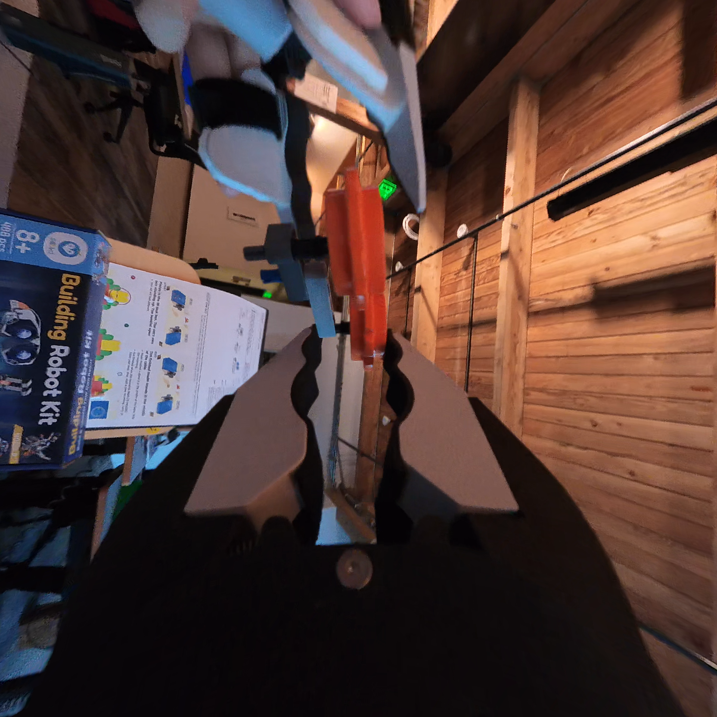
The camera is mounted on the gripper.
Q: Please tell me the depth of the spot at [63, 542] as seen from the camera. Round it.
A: 231 cm or so.
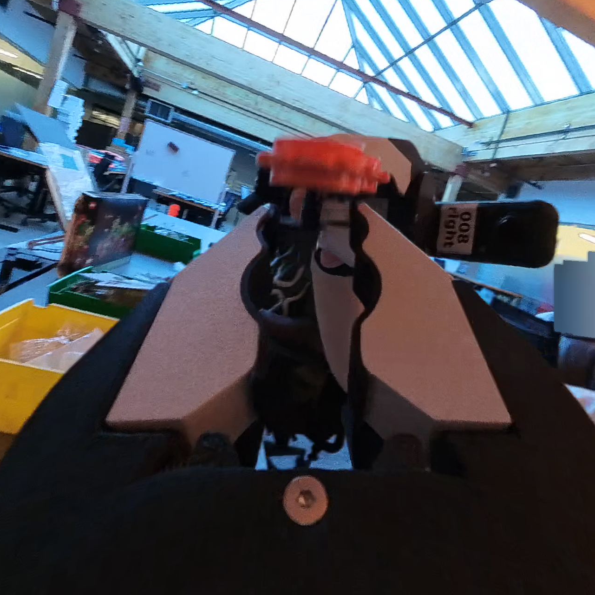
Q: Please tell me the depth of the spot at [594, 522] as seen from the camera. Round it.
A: 5 cm or so.
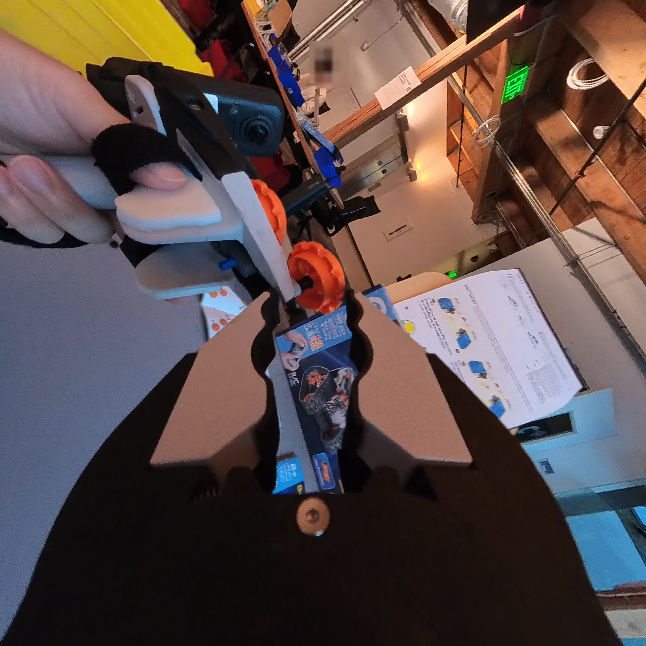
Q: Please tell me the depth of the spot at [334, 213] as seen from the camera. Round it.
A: 319 cm or so.
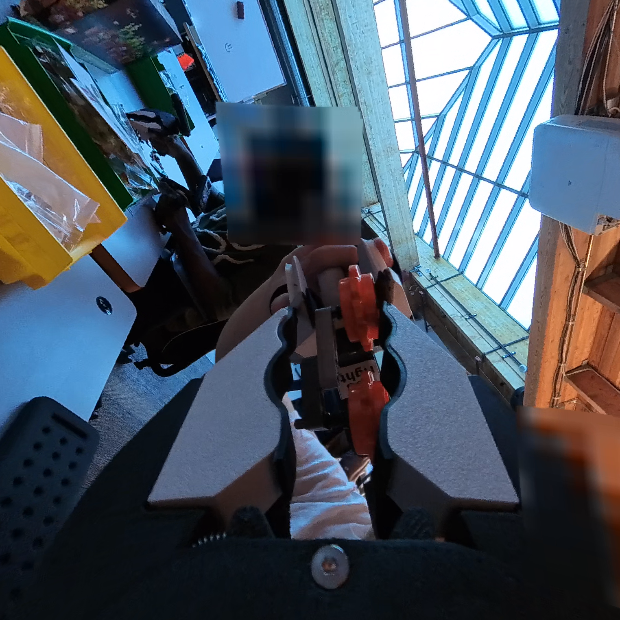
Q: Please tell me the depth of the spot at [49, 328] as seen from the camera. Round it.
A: 50 cm or so.
